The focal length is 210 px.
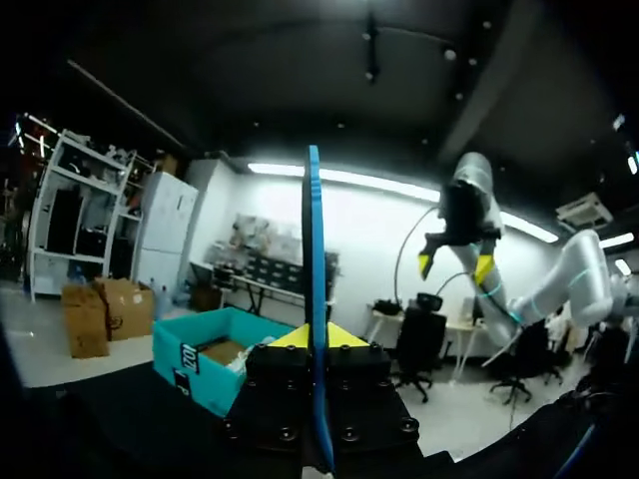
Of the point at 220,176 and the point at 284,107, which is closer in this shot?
the point at 284,107

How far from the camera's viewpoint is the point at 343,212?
326.2 centimetres

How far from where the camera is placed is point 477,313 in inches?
91.43

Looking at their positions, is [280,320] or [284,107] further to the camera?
[280,320]

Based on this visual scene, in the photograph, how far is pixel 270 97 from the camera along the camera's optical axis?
2392 mm

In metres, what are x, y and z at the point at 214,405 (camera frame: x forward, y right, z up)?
(0.324, -0.237, -0.359)

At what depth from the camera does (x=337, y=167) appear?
2903mm

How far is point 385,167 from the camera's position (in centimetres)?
291.0

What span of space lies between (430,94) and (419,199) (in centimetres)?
171.8

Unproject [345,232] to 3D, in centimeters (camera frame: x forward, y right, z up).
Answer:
(319.8, 39.3, 19.8)

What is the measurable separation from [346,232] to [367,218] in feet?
1.289

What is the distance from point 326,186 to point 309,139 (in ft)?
2.769

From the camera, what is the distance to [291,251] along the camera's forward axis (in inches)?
115.77

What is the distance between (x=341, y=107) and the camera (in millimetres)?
2427

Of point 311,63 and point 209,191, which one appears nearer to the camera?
point 311,63

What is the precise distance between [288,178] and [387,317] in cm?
277.3

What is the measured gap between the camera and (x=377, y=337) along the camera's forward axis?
9.376 feet
